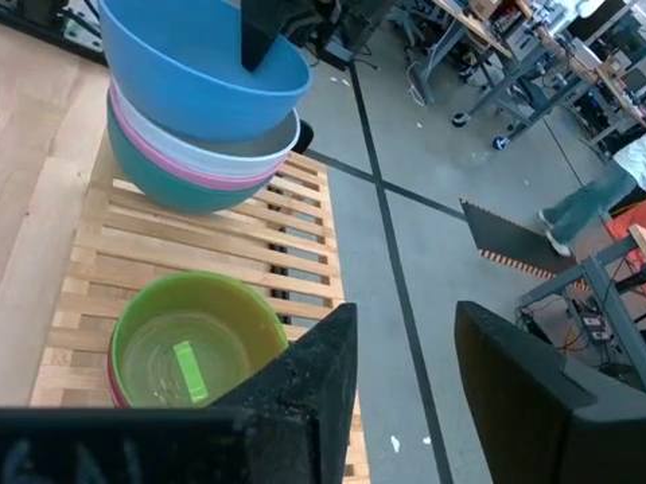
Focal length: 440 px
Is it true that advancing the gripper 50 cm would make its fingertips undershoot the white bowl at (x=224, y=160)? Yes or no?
no
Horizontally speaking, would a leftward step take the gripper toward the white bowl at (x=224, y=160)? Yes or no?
yes
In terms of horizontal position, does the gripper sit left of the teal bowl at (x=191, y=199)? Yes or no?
no
